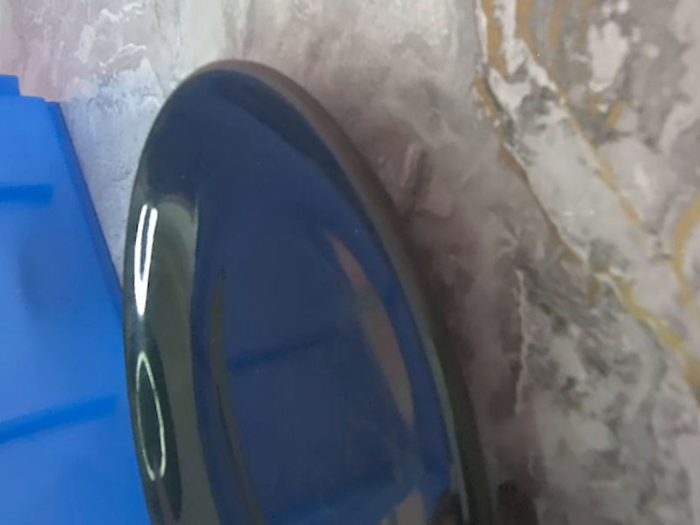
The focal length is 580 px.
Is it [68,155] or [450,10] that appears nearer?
[450,10]

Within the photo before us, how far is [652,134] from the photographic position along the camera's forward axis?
0.228ft

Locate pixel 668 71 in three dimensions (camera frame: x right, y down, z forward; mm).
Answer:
(41, -23, 66)

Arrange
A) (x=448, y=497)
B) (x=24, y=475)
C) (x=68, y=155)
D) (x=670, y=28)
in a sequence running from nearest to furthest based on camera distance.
1. (x=670, y=28)
2. (x=448, y=497)
3. (x=24, y=475)
4. (x=68, y=155)

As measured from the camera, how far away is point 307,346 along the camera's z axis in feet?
0.452

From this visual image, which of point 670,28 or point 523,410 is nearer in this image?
point 670,28

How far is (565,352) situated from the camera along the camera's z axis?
8.8 cm

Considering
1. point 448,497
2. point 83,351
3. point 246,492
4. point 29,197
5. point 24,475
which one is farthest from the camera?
point 29,197

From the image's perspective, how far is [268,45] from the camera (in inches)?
5.73

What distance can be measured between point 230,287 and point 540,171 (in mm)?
97

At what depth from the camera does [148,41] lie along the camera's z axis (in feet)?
0.686

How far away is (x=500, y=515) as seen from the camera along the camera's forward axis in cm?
9.1

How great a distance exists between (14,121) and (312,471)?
23.1 cm

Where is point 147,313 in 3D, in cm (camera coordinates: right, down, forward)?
(-5.7, 1.3, 19.4)

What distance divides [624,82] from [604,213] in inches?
0.68

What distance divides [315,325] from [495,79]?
6.6 centimetres

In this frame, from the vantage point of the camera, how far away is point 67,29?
28.6 centimetres

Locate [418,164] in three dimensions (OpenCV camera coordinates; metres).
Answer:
(0.013, -0.017, 0.108)

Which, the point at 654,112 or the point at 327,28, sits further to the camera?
the point at 327,28

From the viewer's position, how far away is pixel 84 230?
0.279 m

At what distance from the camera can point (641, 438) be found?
79mm

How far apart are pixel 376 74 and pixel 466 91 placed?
0.97 inches

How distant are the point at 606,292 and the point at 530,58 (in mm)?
35
